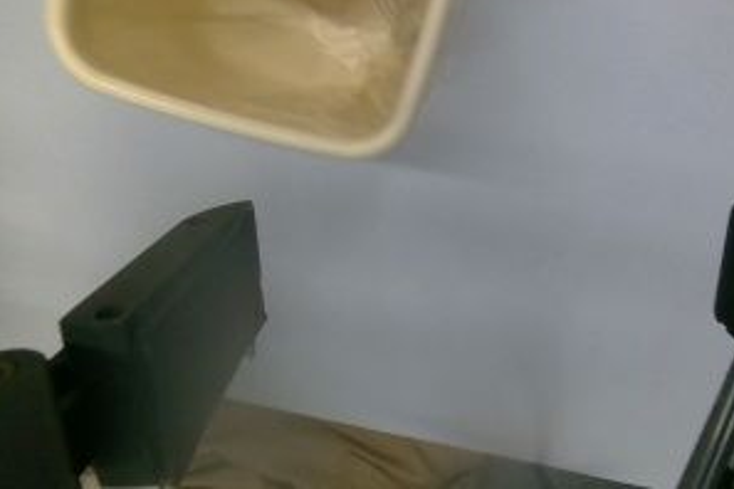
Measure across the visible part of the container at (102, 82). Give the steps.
True span ≈ 16.1 cm
Edges: (50, 27), (441, 27)
Apparent span = 441 - 50 = 391 px
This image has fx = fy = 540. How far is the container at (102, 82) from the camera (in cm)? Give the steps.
Depth = focal length · true span / apparent span = 540 · 16.1 / 391 = 22.2 cm
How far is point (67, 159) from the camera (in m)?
0.372
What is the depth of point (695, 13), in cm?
35.9
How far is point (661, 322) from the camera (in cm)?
41.9
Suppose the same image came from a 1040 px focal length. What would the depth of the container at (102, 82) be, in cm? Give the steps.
Depth = focal length · true span / apparent span = 1040 · 16.1 / 391 = 42.8 cm
